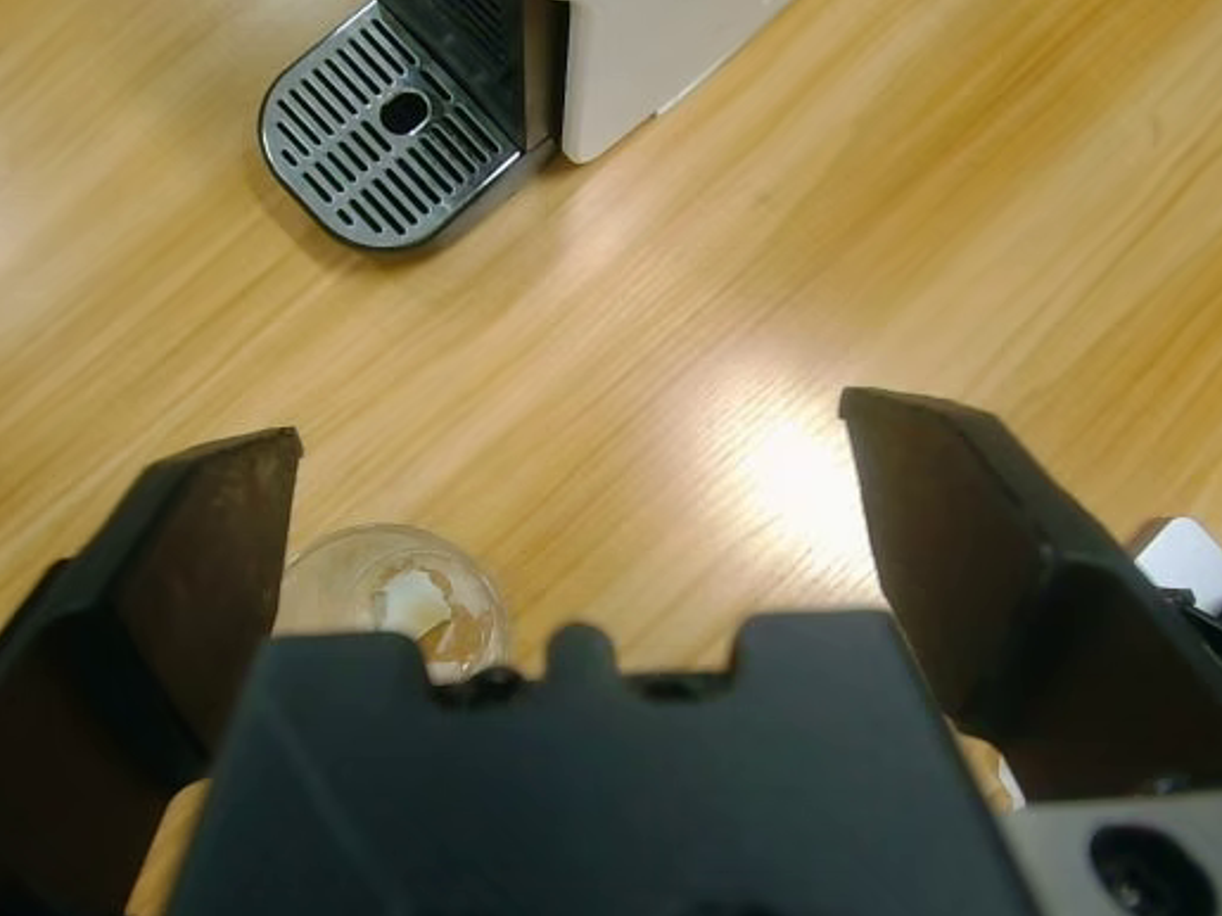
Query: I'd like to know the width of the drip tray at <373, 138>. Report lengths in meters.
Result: The drip tray at <373, 138>: about 0.082 m.
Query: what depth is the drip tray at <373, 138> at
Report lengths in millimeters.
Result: 264 mm or so.
